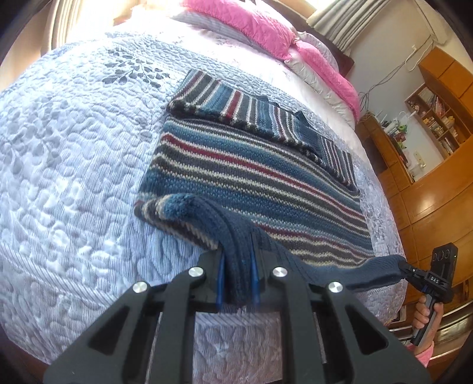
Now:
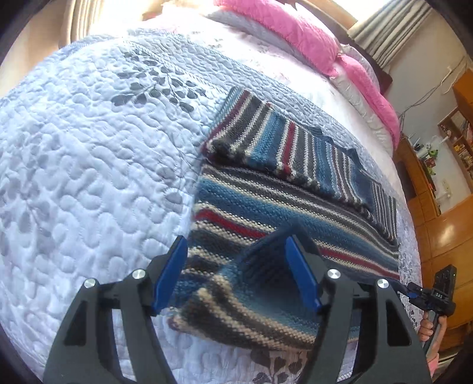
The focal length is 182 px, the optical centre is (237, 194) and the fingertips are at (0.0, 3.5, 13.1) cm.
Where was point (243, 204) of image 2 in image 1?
[194, 136]
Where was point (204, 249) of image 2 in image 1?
[165, 154]
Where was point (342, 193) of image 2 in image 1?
[282, 135]
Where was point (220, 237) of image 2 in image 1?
[176, 150]
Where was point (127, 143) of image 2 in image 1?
[115, 103]
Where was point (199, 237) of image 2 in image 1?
[162, 148]
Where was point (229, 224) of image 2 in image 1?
[183, 145]
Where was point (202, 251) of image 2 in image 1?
[163, 155]
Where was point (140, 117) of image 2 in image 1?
[123, 90]
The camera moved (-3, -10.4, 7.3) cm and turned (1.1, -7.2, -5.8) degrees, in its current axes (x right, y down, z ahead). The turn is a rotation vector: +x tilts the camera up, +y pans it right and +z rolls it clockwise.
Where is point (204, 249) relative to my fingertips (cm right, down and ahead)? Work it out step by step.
Same point in image 1: (165, 154)
Lens distortion: small
Corrected for the turn = (165, 154) rotated by (-1.1, 7.2, 5.8) degrees = (195, 153)
Parallax in y = 153 − 249 = -96 px
Pixels from centre = 153 − 194 = -41 px
Depth = (focal length × move down − pixels from centre × move ahead) ÷ parallax = (182 × (-10.4) − (-41) × 7.3) ÷ (-96) = (-1892.8 − (-299.3)) ÷ (-96) = -1593.5 ÷ (-96) = 16.6 cm
Right of the camera ≈ -3.1 cm
Down from the camera ≈ 5.3 cm
Offset = (right, down, depth) − fingertips = (-3.1, 5.3, 16.6) − (0.0, 3.5, 13.1) = (-3.1, 1.8, 3.5) cm
Between the fingers? no
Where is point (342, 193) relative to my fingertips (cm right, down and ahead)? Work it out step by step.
Same point in image 1: (282, 135)
Lens distortion: too large to triangulate
Depth by eye ≈ 28.2 cm
Right of the camera ≈ 18.6 cm
Down from the camera ≈ -0.2 cm
Offset = (right, down, depth) − fingertips = (18.6, -0.2, 28.2) − (0.0, 3.5, 13.1) = (18.6, -3.7, 15.1) cm
Between the fingers? no
